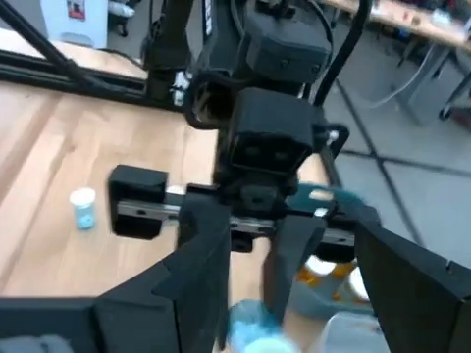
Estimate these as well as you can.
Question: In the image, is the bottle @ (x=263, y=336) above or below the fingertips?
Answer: below

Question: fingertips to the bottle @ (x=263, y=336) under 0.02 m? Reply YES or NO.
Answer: NO

